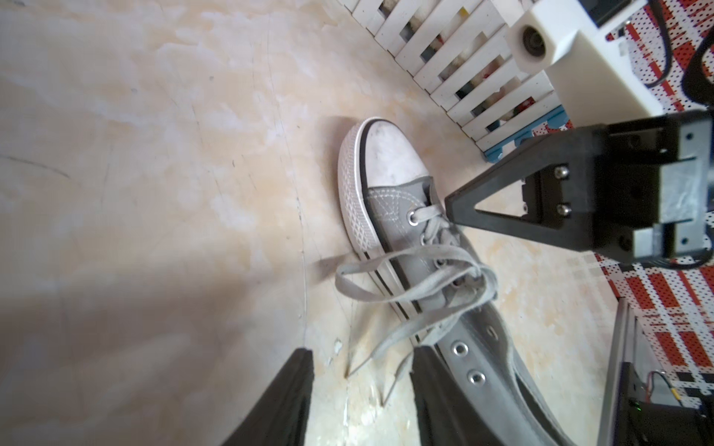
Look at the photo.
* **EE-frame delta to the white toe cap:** 2.2 cm to the right / 4.5 cm up / 10.4 cm forward.
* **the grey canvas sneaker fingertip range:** 7.5 cm.
